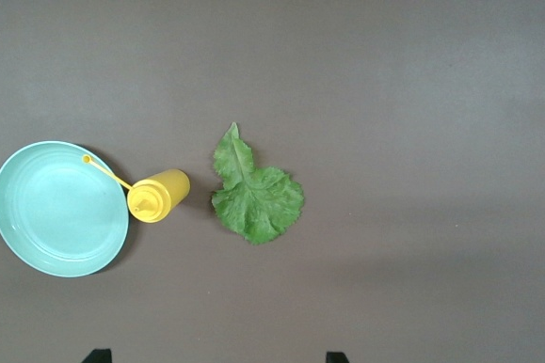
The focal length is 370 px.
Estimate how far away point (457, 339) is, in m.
0.564
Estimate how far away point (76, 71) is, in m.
0.496
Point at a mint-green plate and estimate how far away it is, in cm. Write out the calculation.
Position in the image: (60, 212)
Opposite edges: (9, 158), (111, 260)
Apparent span = sqrt((111 - 9)^2 + (260 - 158)^2) = 144 px
Real span: about 19.8 cm
Depth = focal length * real span / apparent span = 370 * 19.8 / 144 = 50.9 cm
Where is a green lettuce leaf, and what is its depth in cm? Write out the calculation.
Position in the image: (259, 201)
Opposite edges: (214, 160), (286, 228)
Apparent span = sqrt((286 - 214)^2 + (228 - 160)^2) = 99 px
Real span: about 14.1 cm
Depth = focal length * real span / apparent span = 370 * 14.1 / 99 = 52.7 cm
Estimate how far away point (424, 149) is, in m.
0.501
